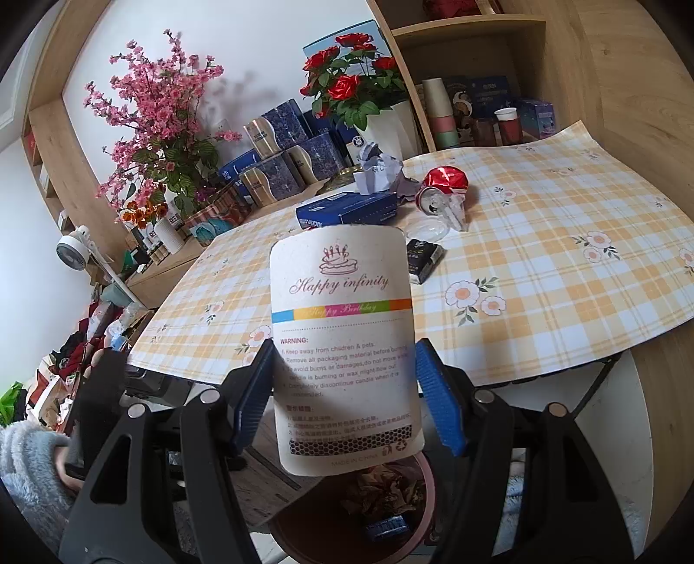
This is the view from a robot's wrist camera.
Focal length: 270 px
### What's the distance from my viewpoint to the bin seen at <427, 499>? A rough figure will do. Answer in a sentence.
In this image, the depth of the bin seen at <427, 499> is roughly 24 cm.

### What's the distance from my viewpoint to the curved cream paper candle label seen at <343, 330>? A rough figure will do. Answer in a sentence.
In this image, the depth of the curved cream paper candle label seen at <343, 330> is roughly 10 cm.

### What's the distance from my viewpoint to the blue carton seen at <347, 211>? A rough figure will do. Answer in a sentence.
In this image, the depth of the blue carton seen at <347, 211> is roughly 38 cm.

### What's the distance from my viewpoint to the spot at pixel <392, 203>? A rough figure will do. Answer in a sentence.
In this image, the depth of the spot at pixel <392, 203> is roughly 42 cm.

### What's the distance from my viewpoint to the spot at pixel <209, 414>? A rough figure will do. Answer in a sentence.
In this image, the depth of the spot at pixel <209, 414> is roughly 7 cm.

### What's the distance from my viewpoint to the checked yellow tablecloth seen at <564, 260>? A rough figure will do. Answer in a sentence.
In this image, the depth of the checked yellow tablecloth seen at <564, 260> is roughly 23 cm.

